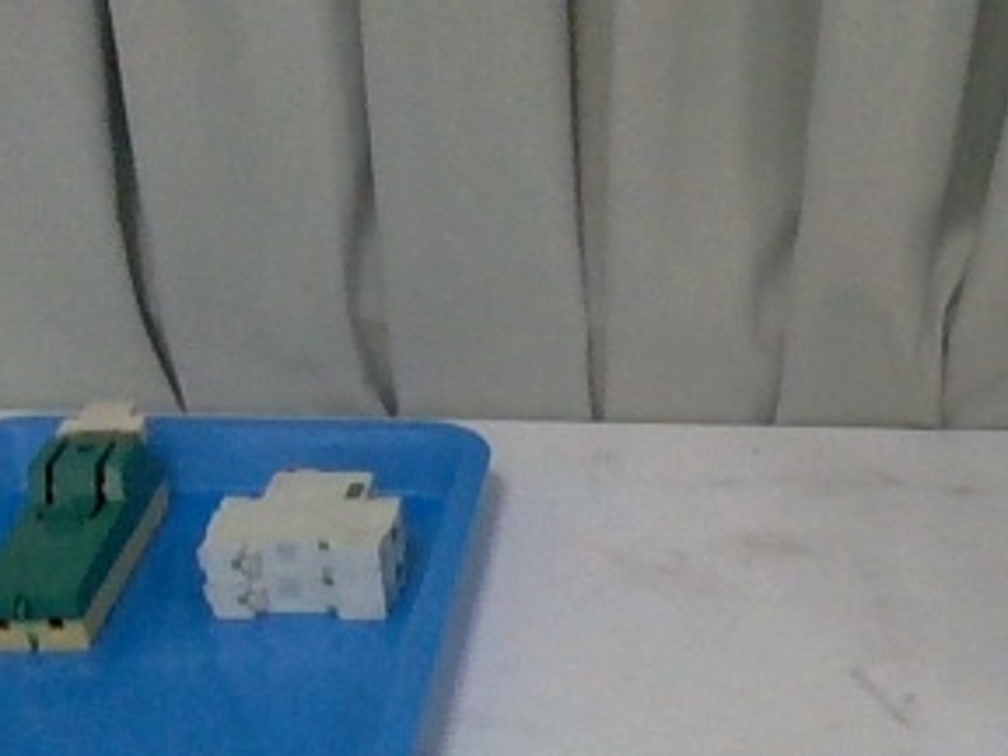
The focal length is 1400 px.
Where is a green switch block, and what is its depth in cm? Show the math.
Location: (68, 561)
Opposite edges: (23, 512), (135, 568)
Size in the image = sqrt((135 - 23)**2 + (568 - 512)**2) = 125 px
True size ~ 5.5 cm
Depth = focal length * true size / size in the image = 1400 * 5.5 / 125 = 61.6 cm
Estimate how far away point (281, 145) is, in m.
0.654
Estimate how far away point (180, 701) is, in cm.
53.9
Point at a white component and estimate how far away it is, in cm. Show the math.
Location: (313, 547)
Opposite edges: (204, 542), (400, 547)
Size in the image = sqrt((400 - 204)**2 + (547 - 542)**2) = 196 px
True size ~ 8.0 cm
Depth = focal length * true size / size in the image = 1400 * 8.0 / 196 = 57.1 cm
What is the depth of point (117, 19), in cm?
62.2
